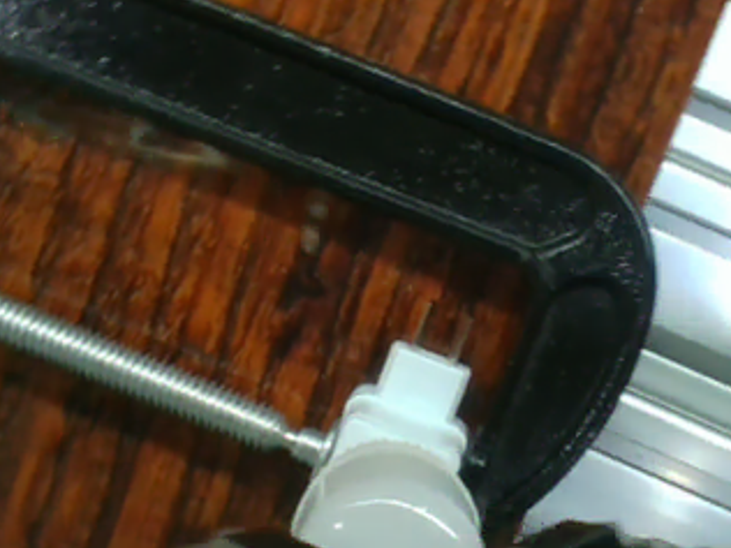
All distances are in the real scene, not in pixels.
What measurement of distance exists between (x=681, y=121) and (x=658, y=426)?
106mm

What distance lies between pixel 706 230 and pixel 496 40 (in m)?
0.10

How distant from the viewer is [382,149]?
13.69 inches

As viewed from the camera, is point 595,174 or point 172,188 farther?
point 172,188

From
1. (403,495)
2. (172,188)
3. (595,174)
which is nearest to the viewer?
(403,495)

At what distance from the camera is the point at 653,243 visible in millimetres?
353

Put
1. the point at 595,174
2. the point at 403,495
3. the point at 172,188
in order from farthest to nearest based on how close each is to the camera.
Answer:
the point at 172,188 > the point at 595,174 > the point at 403,495

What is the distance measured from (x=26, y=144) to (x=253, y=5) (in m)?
0.09

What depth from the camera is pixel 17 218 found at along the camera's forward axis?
14.68 inches

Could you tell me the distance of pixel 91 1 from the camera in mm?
353

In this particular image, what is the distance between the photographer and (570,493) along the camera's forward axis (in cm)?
36.4

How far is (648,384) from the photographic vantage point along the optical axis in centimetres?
35.8

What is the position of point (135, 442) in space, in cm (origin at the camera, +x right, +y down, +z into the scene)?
(-8.0, 5.9, 37.6)

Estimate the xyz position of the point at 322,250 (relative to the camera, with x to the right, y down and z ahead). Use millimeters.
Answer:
(-15, -8, 363)

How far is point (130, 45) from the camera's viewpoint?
353 mm

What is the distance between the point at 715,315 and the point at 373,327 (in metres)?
0.12

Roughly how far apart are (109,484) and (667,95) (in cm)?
23.6

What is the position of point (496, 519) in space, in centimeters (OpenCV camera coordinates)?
(4.3, 8.1, 34.6)

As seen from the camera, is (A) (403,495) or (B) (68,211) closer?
(A) (403,495)

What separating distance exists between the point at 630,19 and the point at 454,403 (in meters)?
0.14

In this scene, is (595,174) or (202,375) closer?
(595,174)

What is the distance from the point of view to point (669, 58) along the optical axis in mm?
346

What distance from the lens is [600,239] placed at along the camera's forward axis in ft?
1.12
